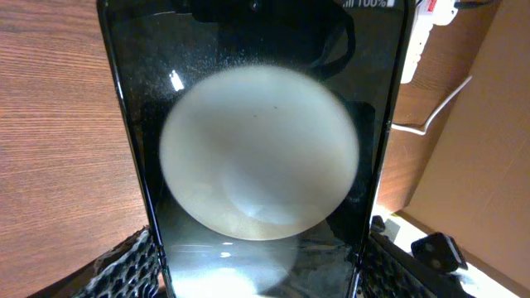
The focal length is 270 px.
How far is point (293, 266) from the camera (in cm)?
9.9
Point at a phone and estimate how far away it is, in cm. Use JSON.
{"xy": [177, 40], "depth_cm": 6.9}
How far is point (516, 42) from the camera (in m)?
0.666
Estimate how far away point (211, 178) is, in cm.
8.3
